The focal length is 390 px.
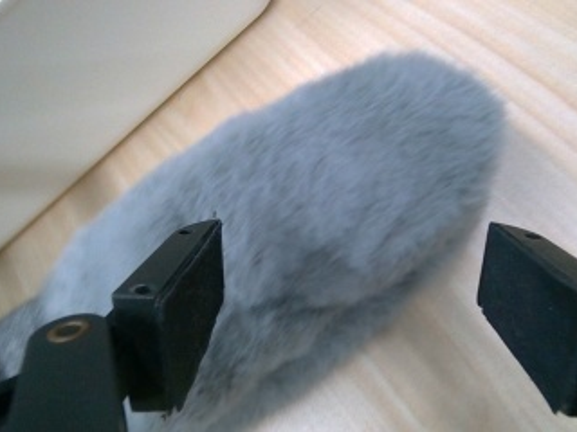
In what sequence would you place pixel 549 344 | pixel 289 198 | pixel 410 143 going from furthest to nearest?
pixel 289 198, pixel 410 143, pixel 549 344

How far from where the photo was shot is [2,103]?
0.17 meters

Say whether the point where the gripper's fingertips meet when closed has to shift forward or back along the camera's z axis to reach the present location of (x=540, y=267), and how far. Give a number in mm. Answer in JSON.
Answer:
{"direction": "back", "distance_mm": 37}

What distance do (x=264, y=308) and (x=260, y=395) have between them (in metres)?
0.04

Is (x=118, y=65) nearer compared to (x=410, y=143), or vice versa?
(x=410, y=143)

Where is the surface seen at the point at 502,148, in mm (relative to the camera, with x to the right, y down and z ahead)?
(94, -30, 167)

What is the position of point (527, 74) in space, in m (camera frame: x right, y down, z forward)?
(0.111, -0.065, 0.173)

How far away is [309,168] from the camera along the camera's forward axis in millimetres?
145

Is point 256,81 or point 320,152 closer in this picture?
point 320,152

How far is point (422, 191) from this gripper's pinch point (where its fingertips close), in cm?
3.1

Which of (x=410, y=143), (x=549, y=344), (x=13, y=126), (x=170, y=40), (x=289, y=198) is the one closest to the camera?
(x=549, y=344)

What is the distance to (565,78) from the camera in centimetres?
16.7

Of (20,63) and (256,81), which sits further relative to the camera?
(256,81)

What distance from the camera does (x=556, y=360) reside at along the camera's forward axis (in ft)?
0.23

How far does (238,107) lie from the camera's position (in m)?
0.22

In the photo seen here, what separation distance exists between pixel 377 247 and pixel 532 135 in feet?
0.31

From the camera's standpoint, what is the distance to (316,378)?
16.1cm

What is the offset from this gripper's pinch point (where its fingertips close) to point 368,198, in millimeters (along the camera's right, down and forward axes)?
(12, -13, 26)

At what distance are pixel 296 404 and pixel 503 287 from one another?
0.348 ft

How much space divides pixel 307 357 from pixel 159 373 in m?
0.10

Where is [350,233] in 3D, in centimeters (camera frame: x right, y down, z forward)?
(2.2, 0.6, 13.8)

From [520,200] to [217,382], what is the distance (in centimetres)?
13.9

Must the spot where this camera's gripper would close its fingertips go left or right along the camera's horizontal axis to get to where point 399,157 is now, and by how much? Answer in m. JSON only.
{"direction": "right", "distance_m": 0.020}

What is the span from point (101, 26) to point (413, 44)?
14.7cm

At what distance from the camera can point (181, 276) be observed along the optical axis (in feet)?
0.25

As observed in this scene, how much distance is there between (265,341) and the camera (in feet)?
0.47

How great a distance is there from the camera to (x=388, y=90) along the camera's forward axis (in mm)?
135
